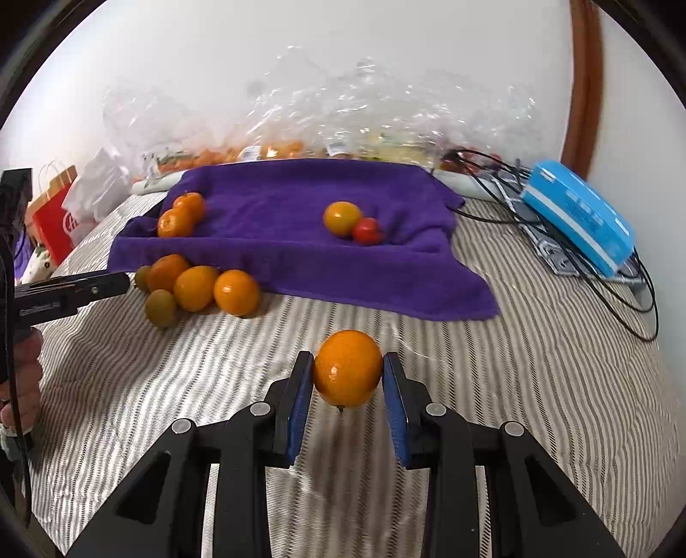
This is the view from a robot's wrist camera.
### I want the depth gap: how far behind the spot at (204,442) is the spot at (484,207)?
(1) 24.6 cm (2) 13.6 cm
(1)

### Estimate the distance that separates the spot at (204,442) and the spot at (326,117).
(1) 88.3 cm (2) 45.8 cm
(2)

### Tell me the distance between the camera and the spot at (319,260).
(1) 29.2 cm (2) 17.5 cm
(2)

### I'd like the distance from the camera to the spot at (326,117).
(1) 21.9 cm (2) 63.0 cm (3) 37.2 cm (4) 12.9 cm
(3)

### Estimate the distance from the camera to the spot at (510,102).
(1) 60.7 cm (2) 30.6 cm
(2)

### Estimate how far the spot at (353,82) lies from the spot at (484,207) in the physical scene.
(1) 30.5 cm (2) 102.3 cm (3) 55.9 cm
(1)

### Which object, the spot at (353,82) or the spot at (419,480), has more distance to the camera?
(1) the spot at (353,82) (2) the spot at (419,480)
(1)

